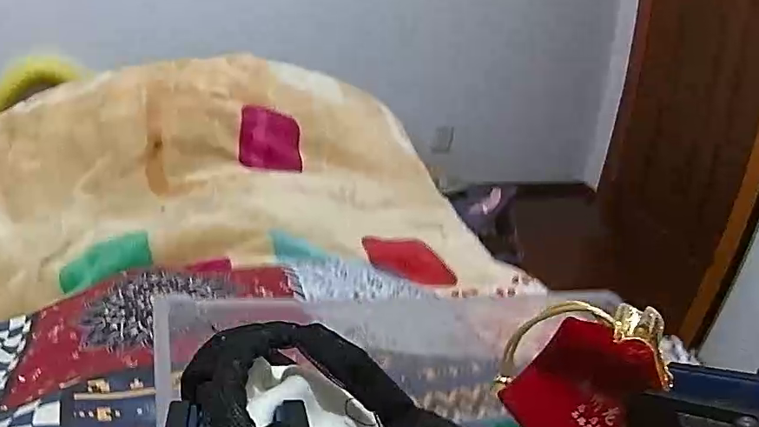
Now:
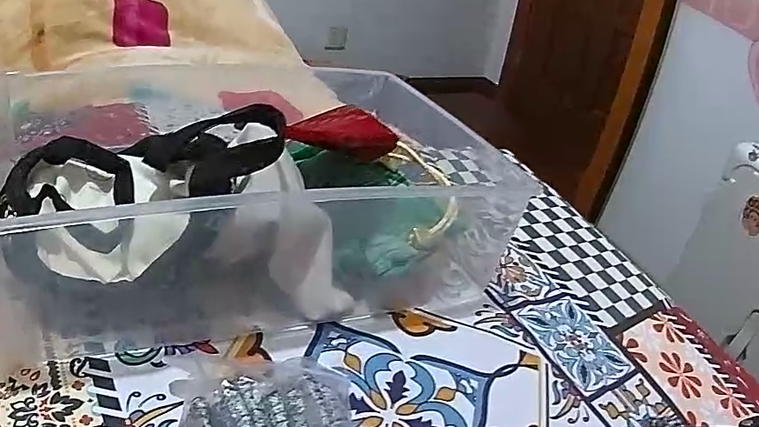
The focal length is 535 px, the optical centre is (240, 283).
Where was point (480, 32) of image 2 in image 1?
[583, 136]
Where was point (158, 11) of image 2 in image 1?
[289, 128]
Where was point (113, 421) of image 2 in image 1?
out of view
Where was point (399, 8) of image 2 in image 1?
[506, 109]
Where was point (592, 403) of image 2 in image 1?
out of view
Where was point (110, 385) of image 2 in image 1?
out of view
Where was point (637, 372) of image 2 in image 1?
out of view
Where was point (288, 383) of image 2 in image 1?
out of view
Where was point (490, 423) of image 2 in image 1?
out of view
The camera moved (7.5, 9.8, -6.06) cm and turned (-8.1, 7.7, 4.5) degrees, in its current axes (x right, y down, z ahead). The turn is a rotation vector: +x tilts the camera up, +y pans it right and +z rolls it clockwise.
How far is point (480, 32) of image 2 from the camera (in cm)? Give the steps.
In image 1: (583, 136)
Lens distortion: too large to triangulate
Depth by eye ≈ 196.8 cm
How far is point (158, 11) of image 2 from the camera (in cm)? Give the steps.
In image 1: (289, 128)
Lens distortion: too large to triangulate
Depth by eye ≈ 69.5 cm
